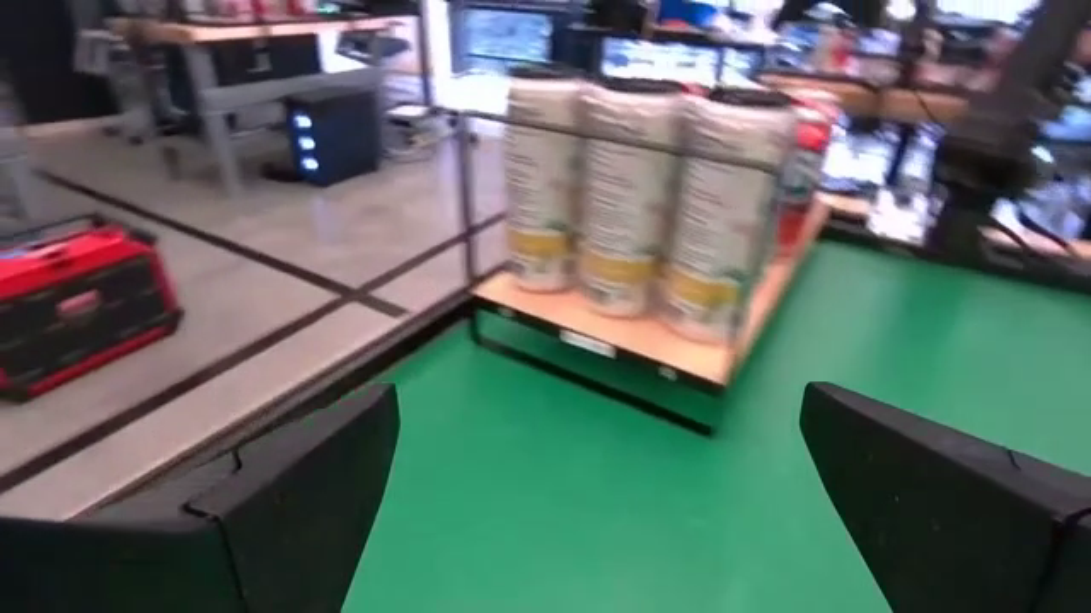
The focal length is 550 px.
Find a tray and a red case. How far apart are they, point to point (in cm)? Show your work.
Tray: at (640, 343), depth ≈ 37.8 cm
Red case: at (77, 324), depth ≈ 158.2 cm
Gap in the image plane ≈ 143.8 cm
Depth gap = 158.2 - 37.8 = 120.4 cm
Distance = √(gap in the image plane² + depth gap²) = √(143.8² + 120.4²) = 187.5 cm
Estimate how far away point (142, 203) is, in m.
2.707
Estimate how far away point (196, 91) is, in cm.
234.7
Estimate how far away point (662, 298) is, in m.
0.388
